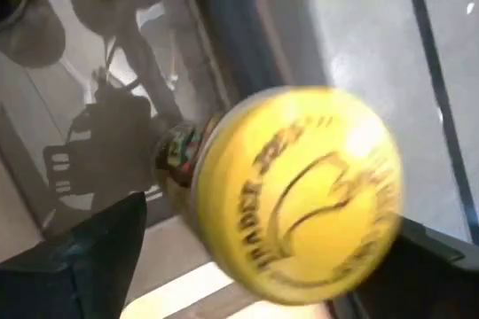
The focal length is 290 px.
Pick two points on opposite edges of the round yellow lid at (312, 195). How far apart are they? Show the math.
Physical span ≈ 5.2 cm
Edges: (192, 195), (402, 195)
Span in pixels = 402 − 192 = 210 px
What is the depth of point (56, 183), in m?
0.152
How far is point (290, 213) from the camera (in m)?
0.062
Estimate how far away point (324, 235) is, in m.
0.065
